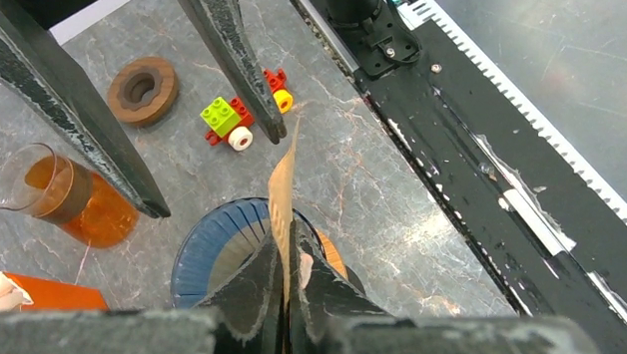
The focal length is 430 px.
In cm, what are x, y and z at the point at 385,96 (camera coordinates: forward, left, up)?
(49.2, -8.1, 9.1)

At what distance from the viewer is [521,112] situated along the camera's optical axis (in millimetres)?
447

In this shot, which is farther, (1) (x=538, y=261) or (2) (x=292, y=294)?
(1) (x=538, y=261)

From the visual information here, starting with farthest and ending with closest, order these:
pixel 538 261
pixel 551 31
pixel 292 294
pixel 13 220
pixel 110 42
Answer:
1. pixel 110 42
2. pixel 13 220
3. pixel 551 31
4. pixel 538 261
5. pixel 292 294

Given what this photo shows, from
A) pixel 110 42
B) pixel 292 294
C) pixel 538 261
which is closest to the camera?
pixel 292 294

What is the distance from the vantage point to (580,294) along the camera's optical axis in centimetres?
37.7

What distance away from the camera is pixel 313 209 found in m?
0.462

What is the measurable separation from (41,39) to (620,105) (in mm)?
486

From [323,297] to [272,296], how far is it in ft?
0.033

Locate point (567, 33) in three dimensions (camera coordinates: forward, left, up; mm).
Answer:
(467, -268, 152)

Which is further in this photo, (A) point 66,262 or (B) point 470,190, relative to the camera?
(A) point 66,262

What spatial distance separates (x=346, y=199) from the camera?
45.8 centimetres

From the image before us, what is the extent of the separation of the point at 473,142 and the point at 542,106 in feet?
0.250

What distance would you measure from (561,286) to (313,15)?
1.345 feet

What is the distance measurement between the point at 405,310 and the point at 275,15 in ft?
1.330

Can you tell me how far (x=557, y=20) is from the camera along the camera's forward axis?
1.559 feet

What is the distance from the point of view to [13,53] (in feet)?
0.286

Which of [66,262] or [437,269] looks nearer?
[437,269]

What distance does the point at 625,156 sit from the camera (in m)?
0.408

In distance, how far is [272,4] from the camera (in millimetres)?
585

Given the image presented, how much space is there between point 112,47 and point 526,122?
56.7 cm

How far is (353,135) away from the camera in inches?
19.04

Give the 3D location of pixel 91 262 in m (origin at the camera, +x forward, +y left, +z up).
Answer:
(0.502, 0.266, -0.103)
